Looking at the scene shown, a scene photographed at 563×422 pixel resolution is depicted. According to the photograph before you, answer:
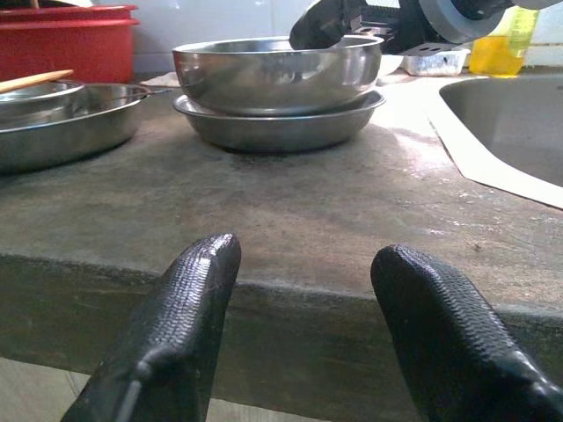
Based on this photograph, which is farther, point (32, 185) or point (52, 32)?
point (52, 32)

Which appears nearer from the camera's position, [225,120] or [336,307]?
[336,307]

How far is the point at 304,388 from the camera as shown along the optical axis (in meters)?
0.145

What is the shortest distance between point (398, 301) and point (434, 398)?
0.022 metres

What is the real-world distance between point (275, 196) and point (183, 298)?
0.414 feet

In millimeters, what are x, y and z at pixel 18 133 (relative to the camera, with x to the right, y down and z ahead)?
(-156, -44, 207)

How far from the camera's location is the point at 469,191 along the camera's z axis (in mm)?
187

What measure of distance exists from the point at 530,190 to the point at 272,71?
0.496 feet

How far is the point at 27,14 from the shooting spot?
0.410 meters

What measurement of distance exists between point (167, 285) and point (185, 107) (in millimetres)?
224

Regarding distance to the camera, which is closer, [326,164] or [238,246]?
[238,246]

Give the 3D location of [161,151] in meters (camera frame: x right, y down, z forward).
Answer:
(-0.092, -0.041, 0.261)

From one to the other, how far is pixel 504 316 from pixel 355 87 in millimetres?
162

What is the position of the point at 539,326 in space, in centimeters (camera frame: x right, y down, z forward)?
(7.9, 3.7, 11.0)

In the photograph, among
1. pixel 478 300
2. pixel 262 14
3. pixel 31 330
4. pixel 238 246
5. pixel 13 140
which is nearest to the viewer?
pixel 478 300

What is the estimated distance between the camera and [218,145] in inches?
10.15

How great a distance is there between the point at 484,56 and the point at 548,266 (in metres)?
0.486

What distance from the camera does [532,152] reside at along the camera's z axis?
1.778 feet

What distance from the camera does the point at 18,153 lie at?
0.710 feet

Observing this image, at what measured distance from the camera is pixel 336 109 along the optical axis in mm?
229

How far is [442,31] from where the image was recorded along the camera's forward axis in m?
0.216

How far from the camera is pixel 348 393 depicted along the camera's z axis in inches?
5.59

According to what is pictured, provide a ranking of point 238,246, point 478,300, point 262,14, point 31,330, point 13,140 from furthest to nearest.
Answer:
1. point 262,14
2. point 13,140
3. point 31,330
4. point 238,246
5. point 478,300
